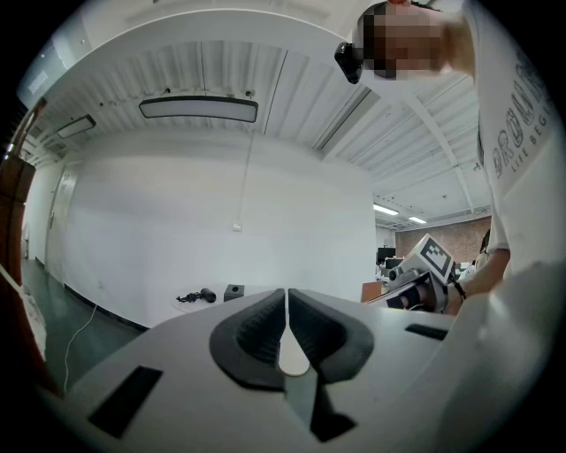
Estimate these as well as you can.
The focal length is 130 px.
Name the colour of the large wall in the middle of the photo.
White
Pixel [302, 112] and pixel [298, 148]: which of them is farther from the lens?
Pixel [298, 148].
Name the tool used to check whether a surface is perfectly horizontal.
A spirit level
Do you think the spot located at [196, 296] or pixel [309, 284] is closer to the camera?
The spot located at [196, 296].
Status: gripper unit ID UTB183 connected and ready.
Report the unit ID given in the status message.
UTB183
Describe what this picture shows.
A fisheye view past a gripper's dark fingers shows a pale tabletop with a few dark objects, a white wall, and a person in a white T-shirt on the right holding a device with a black-and-white square marker.
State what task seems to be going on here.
Possibly setting up or demonstrating with handheld grippers
